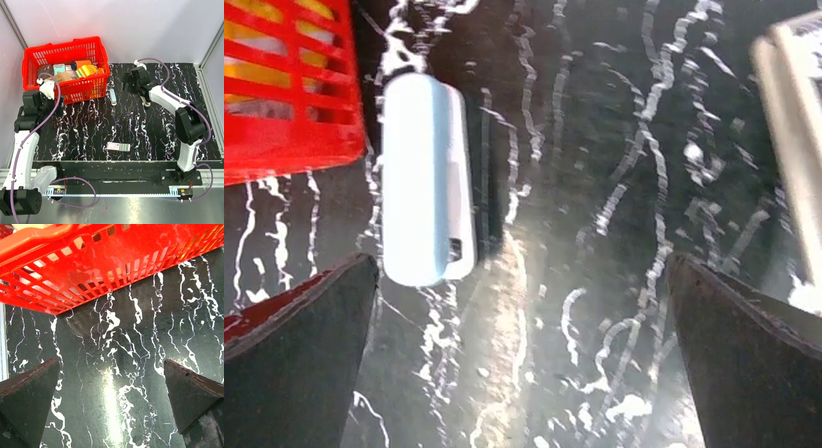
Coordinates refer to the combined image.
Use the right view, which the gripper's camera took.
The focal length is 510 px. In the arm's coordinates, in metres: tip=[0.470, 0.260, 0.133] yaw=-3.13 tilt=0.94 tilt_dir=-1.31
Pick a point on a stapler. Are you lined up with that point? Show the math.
Stapler: pixel (424, 179)
Spot straight below the gripper: (599, 245)
Gap right in the image: about -0.074 m
Gap up in the image: about 0.034 m
Image right, in the arm's axes = (cos(yaw), sin(yaw)) = (cos(-3.13), sin(-3.13)) = (-1.000, -0.012)
Image up, in the arm's axes = (-sin(yaw), cos(yaw)) = (0.012, -1.000)
Move = gap right * image right + gap up * image up = -0.074 * (-1.000, -0.012) + 0.034 * (0.012, -1.000) = (0.074, -0.033) m
Target = tip + move = (0.470, 0.260) + (0.074, -0.033) = (0.544, 0.227) m
Length of the move = sqrt(0.074^2 + (-0.033)^2) = 0.081 m
Lined up (within 0.02 m)? 0.081 >= 0.02, so no
